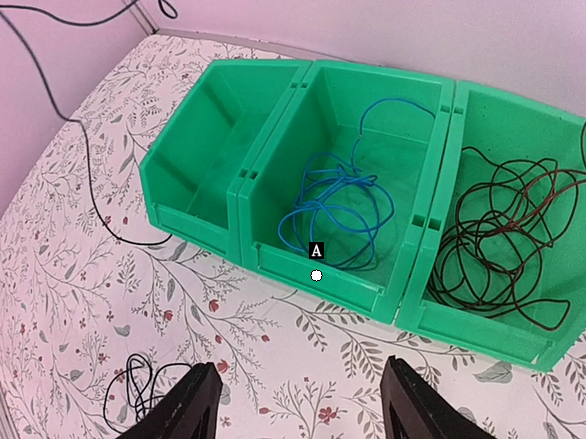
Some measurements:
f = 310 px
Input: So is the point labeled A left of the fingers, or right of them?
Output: right
